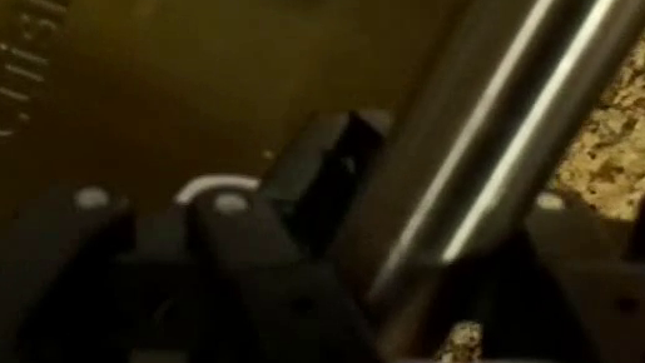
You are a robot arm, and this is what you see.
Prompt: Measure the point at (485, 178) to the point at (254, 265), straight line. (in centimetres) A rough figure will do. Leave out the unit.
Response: 3

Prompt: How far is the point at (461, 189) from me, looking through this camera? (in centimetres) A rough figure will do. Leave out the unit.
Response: 12

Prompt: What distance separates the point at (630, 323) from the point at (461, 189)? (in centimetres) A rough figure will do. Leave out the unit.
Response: 3

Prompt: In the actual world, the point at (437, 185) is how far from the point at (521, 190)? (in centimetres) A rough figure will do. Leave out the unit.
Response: 1

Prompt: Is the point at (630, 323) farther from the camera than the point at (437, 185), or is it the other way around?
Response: point at (437, 185)

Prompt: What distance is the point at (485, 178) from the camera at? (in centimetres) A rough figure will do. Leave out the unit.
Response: 12

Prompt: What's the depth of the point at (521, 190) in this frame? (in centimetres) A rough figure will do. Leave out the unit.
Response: 12

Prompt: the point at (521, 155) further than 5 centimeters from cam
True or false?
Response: True

